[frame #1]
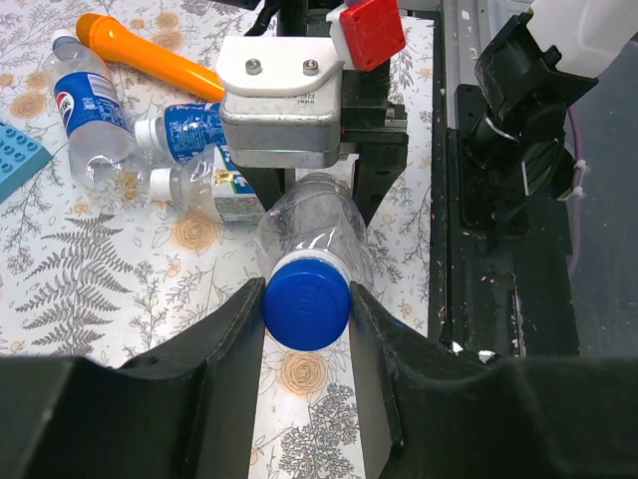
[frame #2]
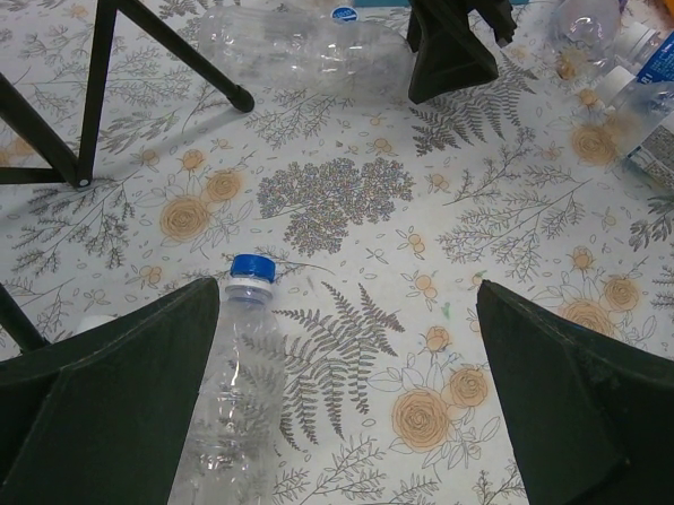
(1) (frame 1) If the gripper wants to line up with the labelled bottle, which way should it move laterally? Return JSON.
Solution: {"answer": "left"}
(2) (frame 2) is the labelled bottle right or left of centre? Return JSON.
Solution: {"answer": "right"}
